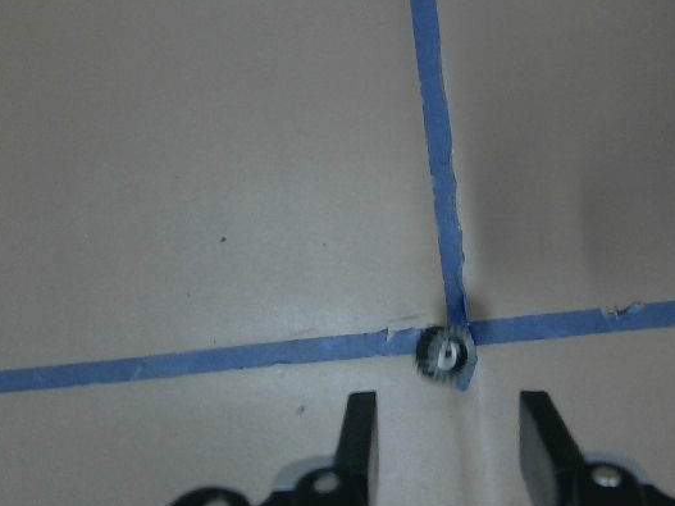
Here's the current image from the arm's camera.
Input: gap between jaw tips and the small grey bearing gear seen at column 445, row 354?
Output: 8.0 cm
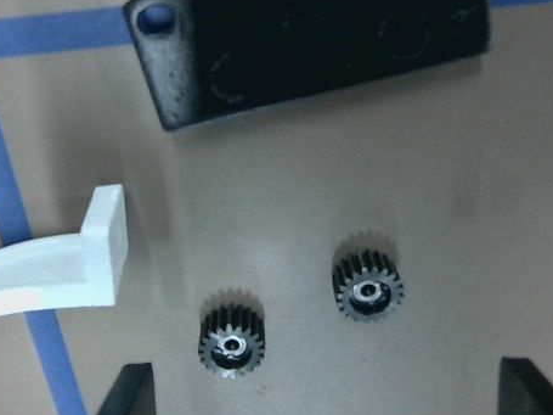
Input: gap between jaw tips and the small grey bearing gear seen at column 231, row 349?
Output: 4.2 cm
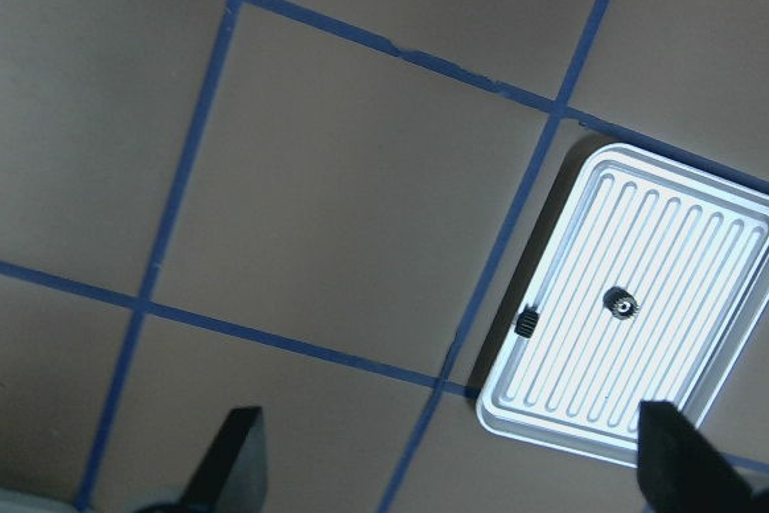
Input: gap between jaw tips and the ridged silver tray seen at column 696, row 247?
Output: 40.4 cm
